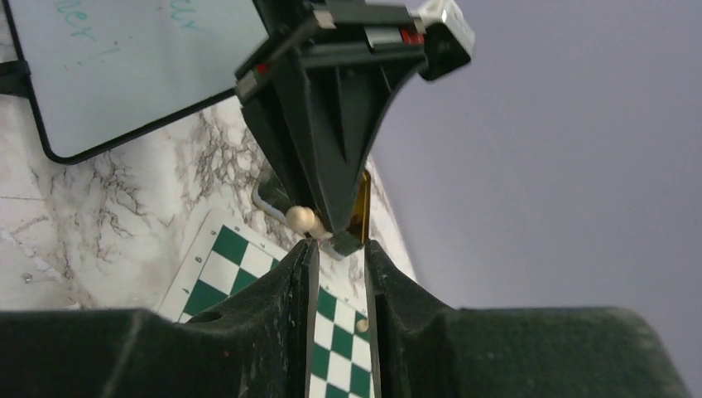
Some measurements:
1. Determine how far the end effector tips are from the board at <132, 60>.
The gap from the gripper tips to the board at <132, 60> is around 281 millimetres.
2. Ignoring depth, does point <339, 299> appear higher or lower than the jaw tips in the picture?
Point <339, 299> is lower in the picture.
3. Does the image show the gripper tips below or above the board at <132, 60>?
In the image, the gripper tips are below the board at <132, 60>.
